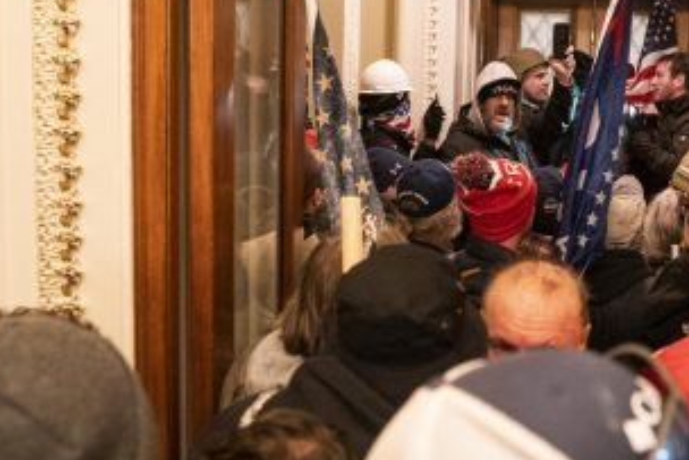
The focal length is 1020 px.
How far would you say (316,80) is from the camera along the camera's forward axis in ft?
8.34

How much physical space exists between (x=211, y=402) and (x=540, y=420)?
1429 millimetres

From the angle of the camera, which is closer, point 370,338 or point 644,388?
point 644,388

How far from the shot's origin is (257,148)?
2.41m

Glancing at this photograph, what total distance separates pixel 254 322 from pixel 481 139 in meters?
2.24

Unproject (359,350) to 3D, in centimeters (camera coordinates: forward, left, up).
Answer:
(160, -3, -18)

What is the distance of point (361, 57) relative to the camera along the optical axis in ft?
20.2

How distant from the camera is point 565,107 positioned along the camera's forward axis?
5016 mm

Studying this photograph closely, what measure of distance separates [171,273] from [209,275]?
0.25 feet

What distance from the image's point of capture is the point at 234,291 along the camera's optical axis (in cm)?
218

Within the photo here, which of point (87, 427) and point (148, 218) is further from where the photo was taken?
point (148, 218)

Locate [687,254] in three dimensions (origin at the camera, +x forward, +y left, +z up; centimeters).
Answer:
(241, -84, -6)

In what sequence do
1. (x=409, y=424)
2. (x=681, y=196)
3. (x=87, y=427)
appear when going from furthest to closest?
(x=681, y=196), (x=87, y=427), (x=409, y=424)

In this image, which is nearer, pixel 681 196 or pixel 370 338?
pixel 370 338

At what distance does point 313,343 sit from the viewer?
6.35 ft

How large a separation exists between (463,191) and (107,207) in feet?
4.73

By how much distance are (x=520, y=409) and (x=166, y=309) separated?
121 cm

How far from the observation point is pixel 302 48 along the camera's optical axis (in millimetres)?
2627

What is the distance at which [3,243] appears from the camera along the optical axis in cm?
183

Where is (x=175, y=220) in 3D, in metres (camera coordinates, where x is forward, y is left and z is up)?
(1.86, 0.29, 0.02)

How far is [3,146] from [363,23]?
4.52 meters

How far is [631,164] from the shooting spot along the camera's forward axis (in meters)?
4.42

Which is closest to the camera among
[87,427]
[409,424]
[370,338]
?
[409,424]
